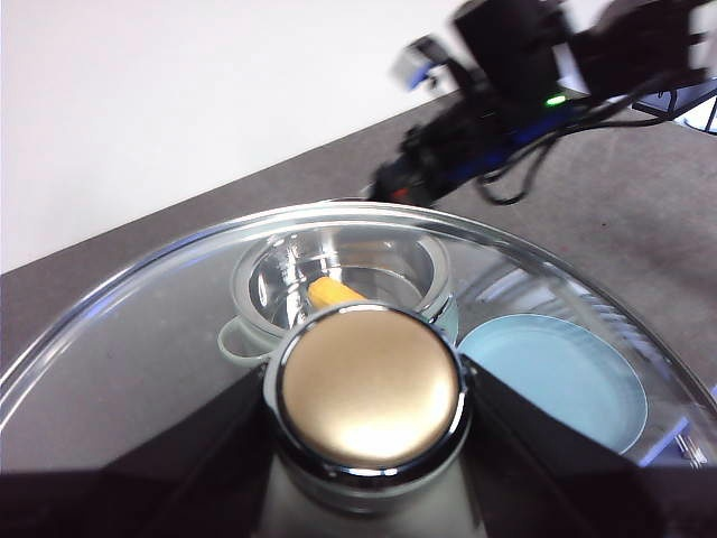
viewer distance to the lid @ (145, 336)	18 centimetres
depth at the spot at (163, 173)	90 centimetres
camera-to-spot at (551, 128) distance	40 centimetres
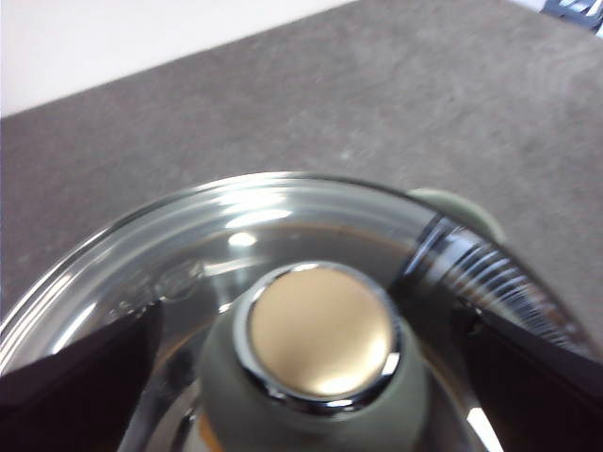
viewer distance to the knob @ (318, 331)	12 centimetres
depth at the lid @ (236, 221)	22 centimetres
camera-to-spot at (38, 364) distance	9 centimetres
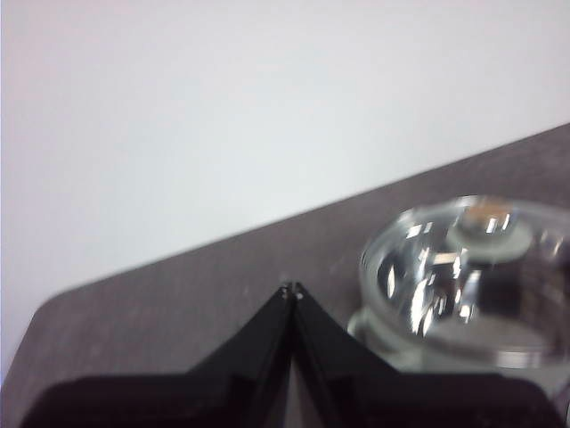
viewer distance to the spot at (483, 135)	92 centimetres
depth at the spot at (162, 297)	72 centimetres
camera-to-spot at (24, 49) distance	63 centimetres
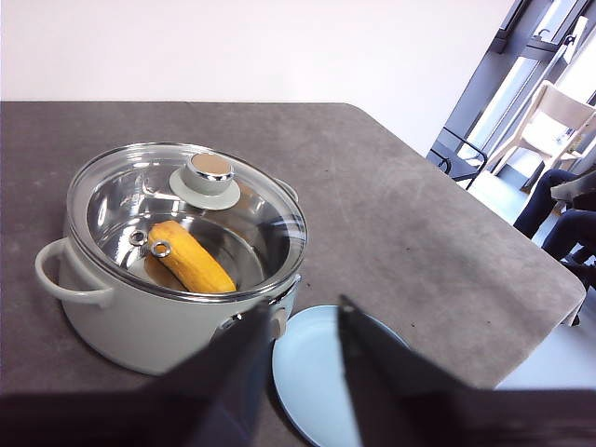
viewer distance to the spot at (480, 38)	147 centimetres
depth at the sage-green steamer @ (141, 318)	36 centimetres
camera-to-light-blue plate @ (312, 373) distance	49 centimetres
